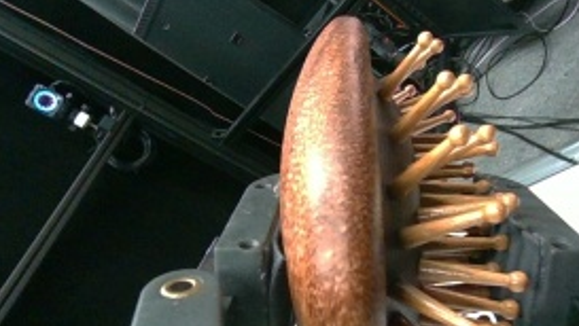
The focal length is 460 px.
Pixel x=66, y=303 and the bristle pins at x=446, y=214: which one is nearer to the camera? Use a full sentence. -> Comparing how far pixel x=66, y=303 and the bristle pins at x=446, y=214 are from the camera, the nearer is the bristle pins at x=446, y=214.
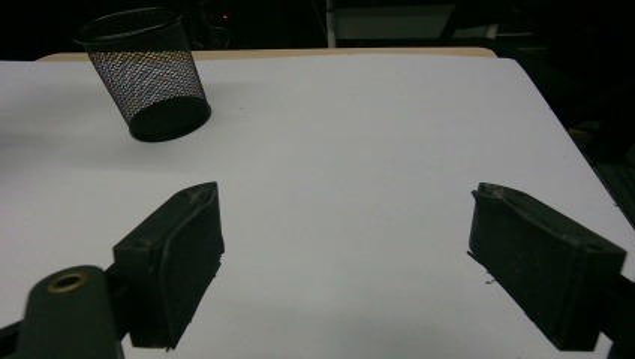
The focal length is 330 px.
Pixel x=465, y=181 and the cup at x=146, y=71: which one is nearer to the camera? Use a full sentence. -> Comparing how far pixel x=465, y=181 and the cup at x=146, y=71 are from the camera, the nearer is pixel x=465, y=181.
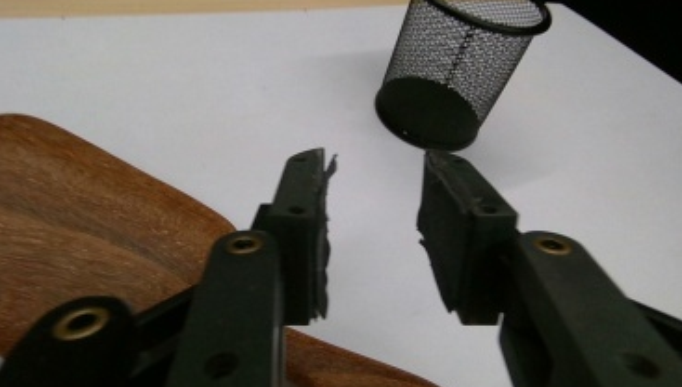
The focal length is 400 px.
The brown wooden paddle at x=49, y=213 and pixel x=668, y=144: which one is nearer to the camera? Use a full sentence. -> Comparing how far the brown wooden paddle at x=49, y=213 and pixel x=668, y=144 are from the camera, the nearer is the brown wooden paddle at x=49, y=213.
